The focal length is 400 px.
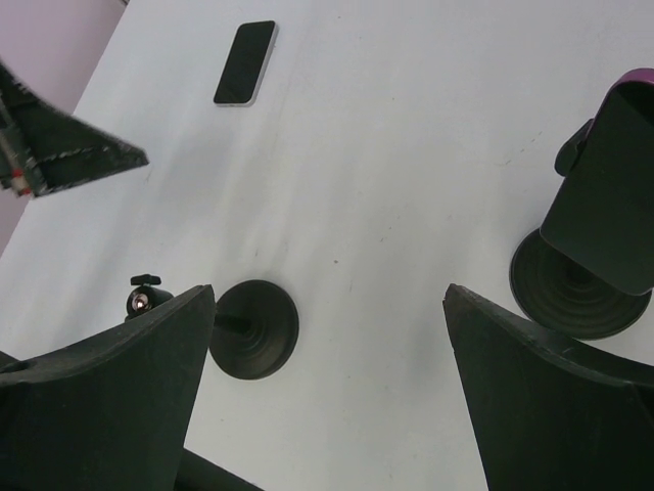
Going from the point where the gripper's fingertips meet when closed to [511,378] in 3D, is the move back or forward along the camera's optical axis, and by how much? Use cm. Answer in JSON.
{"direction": "back", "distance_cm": 5.5}

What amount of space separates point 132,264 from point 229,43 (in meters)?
0.373

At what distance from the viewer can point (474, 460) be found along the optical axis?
0.351m

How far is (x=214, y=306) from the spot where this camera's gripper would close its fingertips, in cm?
4.4

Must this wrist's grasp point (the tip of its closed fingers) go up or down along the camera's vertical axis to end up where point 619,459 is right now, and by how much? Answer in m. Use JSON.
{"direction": "down", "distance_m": 0.016}

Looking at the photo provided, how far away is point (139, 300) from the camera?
30.3 centimetres

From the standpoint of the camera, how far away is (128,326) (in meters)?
0.102

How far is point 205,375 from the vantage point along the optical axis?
1.524ft

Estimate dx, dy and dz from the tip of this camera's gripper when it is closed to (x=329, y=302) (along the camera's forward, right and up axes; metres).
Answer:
(0.292, -0.001, -0.043)

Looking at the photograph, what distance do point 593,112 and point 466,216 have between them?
0.168m

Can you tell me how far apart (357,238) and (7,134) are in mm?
317

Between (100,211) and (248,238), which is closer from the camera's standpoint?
(248,238)

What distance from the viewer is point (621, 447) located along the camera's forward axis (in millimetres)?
60

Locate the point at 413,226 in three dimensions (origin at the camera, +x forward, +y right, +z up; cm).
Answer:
(43.6, 8.9, 2.3)

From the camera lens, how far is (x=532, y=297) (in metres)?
0.364

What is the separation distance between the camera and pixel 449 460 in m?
0.358

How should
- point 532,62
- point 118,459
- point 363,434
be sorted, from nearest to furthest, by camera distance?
point 118,459 → point 363,434 → point 532,62

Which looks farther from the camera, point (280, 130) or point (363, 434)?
point (280, 130)

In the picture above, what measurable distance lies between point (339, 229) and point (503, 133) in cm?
20.9

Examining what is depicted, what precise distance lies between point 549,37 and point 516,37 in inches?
1.37

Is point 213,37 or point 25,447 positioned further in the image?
point 213,37

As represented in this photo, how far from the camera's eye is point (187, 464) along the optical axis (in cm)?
43.8

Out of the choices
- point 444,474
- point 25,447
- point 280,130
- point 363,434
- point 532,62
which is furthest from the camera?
point 280,130

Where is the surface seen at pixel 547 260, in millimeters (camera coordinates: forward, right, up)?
(367, 199, -11)

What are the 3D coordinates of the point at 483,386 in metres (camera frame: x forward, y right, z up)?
(0.113, 0.043, -0.039)

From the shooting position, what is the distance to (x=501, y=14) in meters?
0.481

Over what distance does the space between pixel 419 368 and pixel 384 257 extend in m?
0.121
